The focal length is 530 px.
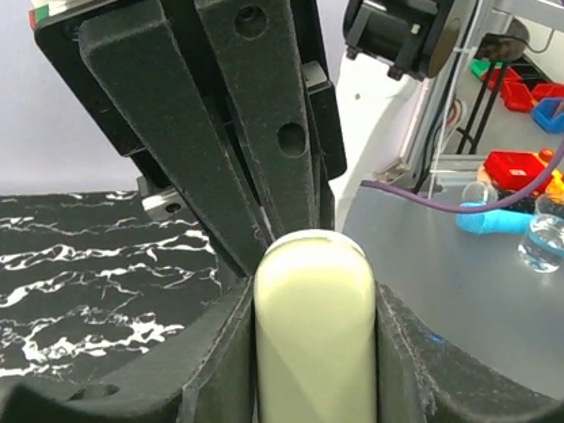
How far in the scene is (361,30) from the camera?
46.7cm

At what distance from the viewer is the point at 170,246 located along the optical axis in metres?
0.71

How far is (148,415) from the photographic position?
2.01 inches

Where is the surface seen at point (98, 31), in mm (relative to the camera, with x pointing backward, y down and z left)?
(-126, -41, 42)

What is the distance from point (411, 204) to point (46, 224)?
52.6cm

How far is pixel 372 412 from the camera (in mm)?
119

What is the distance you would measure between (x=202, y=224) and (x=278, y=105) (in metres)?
0.04

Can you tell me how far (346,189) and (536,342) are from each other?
0.36m

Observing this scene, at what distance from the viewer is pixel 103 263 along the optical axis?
2.221 ft

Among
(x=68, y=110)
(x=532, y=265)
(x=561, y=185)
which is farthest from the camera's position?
(x=561, y=185)

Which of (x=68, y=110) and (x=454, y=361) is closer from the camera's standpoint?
(x=454, y=361)

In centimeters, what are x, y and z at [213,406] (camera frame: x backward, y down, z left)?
(-8.0, 2.9, 1.0)

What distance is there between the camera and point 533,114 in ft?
8.59

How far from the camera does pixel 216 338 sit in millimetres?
99

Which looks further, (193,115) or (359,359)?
(193,115)

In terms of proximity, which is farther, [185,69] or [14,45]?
[14,45]

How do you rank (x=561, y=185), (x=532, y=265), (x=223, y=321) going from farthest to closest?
(x=561, y=185), (x=532, y=265), (x=223, y=321)

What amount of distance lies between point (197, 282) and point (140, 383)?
0.60 meters

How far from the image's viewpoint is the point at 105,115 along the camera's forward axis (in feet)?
0.50

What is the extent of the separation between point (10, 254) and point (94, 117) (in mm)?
598

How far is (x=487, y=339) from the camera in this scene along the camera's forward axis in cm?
65.2

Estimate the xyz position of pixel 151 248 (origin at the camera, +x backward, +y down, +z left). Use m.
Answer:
(-0.705, 0.049, 0.169)

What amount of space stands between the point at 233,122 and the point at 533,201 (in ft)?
2.56
